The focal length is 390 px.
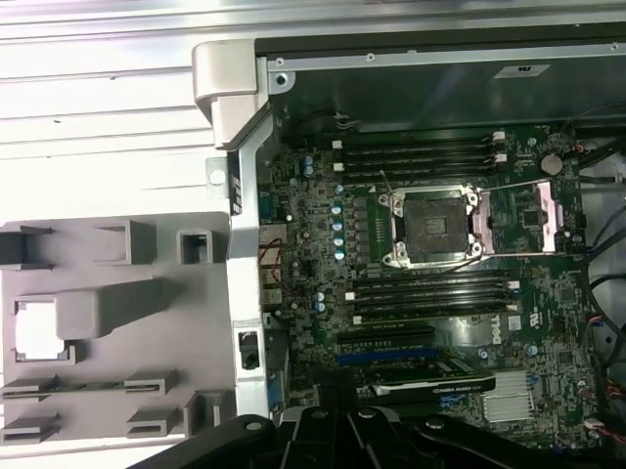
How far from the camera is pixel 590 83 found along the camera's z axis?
0.897ft

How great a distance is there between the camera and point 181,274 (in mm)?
366

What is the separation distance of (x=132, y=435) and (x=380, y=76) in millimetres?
354

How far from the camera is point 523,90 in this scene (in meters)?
0.285

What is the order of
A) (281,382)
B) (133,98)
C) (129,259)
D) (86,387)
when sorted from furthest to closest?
(133,98) > (86,387) > (129,259) > (281,382)

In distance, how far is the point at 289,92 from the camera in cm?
21.5

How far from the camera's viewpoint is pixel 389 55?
213 millimetres

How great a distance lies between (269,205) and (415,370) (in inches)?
7.42

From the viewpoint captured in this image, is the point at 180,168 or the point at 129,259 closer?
the point at 129,259

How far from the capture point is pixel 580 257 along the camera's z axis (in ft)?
1.187

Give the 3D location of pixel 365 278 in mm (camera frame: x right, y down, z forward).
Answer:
(48, 36, 352)

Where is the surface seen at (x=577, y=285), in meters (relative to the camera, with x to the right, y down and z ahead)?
(0.250, 0.044, 0.362)

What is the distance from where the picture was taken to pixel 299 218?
359 millimetres

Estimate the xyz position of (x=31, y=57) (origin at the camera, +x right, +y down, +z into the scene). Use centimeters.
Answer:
(-27.7, -17.9, 37.6)

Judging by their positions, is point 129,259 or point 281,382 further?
point 129,259

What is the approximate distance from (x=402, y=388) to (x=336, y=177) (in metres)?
0.185

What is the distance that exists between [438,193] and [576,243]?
14.0 cm

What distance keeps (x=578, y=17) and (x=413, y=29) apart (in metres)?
0.169

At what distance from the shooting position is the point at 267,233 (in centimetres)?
32.8

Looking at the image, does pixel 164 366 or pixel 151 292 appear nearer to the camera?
pixel 151 292

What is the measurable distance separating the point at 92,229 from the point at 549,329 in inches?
17.40

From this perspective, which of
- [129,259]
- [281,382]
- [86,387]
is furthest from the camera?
[86,387]

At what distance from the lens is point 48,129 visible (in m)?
0.375
